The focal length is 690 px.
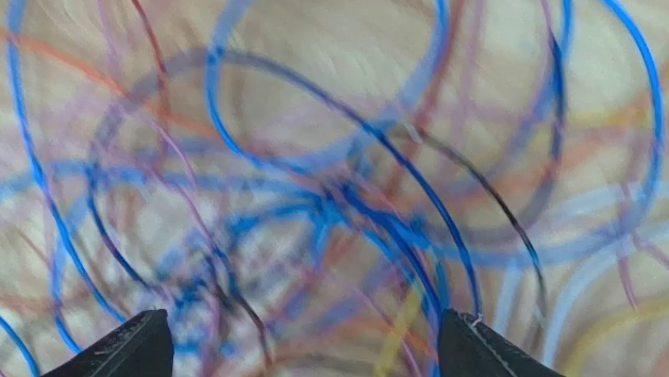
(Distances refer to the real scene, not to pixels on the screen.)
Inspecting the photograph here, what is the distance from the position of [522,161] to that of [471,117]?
1.9cm

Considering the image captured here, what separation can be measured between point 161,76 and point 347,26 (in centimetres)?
5.7

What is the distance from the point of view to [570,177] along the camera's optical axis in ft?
0.628

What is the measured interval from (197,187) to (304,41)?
53 mm

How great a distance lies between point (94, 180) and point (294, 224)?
6.4 centimetres

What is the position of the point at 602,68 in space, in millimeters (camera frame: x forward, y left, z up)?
(192, -72, 32)

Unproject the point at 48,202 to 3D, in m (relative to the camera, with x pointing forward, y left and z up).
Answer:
(0.210, 0.089, -0.005)

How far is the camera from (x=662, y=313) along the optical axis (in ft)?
0.611

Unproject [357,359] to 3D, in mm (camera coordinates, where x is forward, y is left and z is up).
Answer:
(195, -7, -49)

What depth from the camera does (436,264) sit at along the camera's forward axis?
0.637 feet

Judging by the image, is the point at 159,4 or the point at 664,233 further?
the point at 159,4

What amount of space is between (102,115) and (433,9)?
4.04 inches

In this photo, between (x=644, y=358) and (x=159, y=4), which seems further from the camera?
(x=159, y=4)

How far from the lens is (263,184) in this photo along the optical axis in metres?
0.201

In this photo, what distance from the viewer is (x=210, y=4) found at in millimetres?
207

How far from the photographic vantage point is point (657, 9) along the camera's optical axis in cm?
19.2

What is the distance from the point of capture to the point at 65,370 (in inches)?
4.14

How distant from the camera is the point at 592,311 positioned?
0.617 feet

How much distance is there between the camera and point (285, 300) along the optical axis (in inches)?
7.80

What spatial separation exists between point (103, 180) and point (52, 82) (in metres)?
0.035
